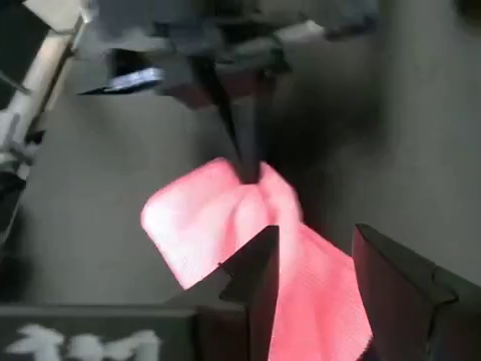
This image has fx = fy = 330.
Operator: The cloth at (207, 214) within 20 cm of the fingers' ends?
Options: No | Yes
Robot: Yes
